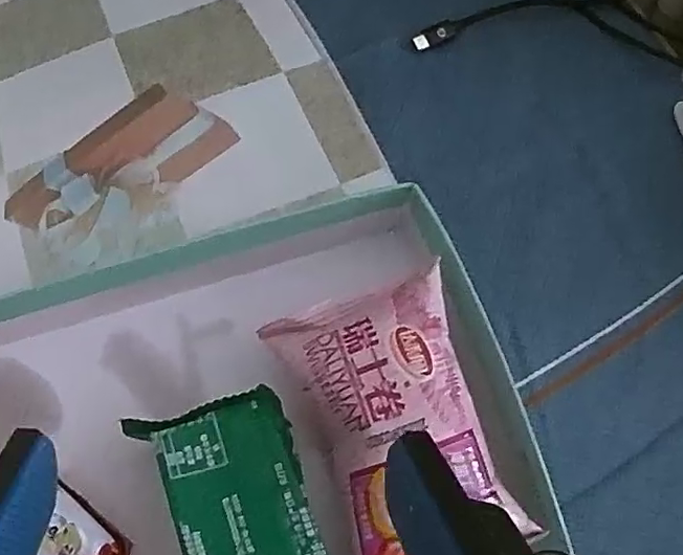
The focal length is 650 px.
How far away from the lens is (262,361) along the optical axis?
0.753ft

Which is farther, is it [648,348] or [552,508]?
[648,348]

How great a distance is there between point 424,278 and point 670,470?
130 millimetres

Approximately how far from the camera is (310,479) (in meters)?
0.21

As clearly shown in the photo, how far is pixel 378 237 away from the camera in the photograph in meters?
0.25

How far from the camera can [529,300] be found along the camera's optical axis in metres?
0.25

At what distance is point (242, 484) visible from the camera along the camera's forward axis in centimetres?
18.7

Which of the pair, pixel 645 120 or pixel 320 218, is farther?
pixel 645 120

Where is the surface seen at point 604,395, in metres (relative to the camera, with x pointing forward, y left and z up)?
(0.235, -0.104, -0.045)

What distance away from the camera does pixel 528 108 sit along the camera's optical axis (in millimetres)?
285

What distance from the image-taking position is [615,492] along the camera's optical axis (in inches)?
8.70

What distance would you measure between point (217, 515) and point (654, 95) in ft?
0.92

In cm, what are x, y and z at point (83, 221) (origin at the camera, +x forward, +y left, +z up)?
(24.8, 10.5, 2.3)

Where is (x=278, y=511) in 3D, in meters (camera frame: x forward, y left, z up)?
(0.185, 0.017, -0.070)

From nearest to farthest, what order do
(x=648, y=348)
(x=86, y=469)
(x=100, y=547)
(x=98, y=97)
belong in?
1. (x=100, y=547)
2. (x=86, y=469)
3. (x=648, y=348)
4. (x=98, y=97)

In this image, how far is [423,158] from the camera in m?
0.27

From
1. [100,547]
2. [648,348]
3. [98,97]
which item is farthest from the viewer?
[98,97]

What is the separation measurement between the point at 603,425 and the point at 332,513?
0.11 m

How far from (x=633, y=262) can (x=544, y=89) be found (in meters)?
0.09

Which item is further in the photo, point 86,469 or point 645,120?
point 645,120

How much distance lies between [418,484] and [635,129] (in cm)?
25.6

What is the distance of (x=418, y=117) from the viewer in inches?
10.95

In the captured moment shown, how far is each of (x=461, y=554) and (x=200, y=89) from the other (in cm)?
24.5
